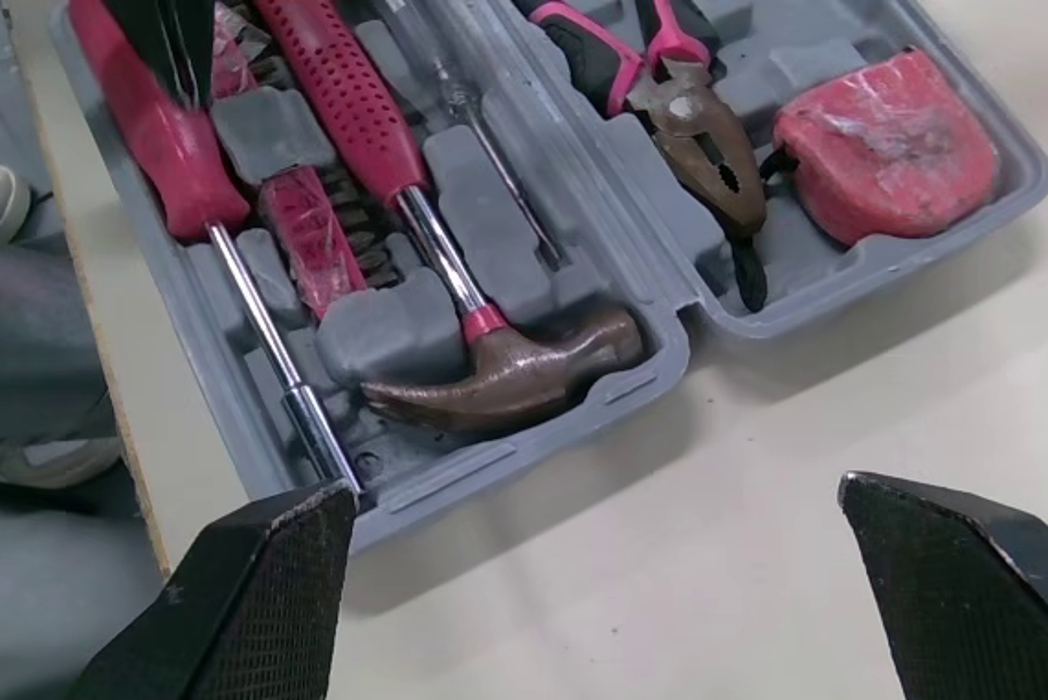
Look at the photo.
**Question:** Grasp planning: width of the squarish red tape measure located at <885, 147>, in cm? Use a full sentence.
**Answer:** Edge to edge, the squarish red tape measure located at <885, 147> spans 5.7 cm.

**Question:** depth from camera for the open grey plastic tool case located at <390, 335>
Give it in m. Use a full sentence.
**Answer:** The open grey plastic tool case located at <390, 335> sits 0.187 m from the camera.

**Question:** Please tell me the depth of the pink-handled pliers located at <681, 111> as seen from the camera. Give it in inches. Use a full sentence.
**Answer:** The pink-handled pliers located at <681, 111> appears at a camera distance of 8.4 in.

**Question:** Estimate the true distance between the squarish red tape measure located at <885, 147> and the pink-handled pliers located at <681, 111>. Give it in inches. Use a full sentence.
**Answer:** The straight-line distance between the squarish red tape measure located at <885, 147> and the pink-handled pliers located at <681, 111> is 2.3 in.

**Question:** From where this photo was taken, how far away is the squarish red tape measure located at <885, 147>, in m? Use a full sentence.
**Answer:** From where the picture was taken, the squarish red tape measure located at <885, 147> is about 0.201 m away.

